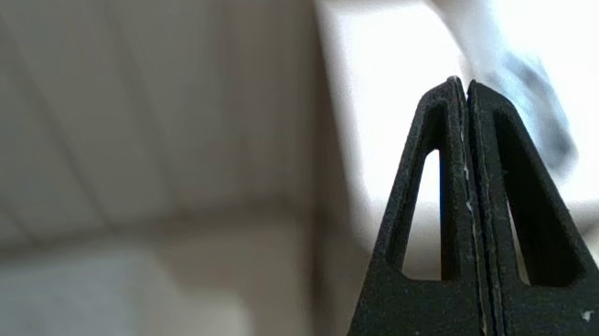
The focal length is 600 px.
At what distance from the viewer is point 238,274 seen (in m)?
1.118

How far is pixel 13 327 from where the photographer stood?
109.0 cm

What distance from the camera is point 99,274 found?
1.127 metres

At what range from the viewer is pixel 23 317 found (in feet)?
3.603

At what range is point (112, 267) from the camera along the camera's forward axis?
3.709 feet

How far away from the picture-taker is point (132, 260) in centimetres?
113.4

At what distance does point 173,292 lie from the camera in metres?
1.107

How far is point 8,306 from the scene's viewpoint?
1.106m
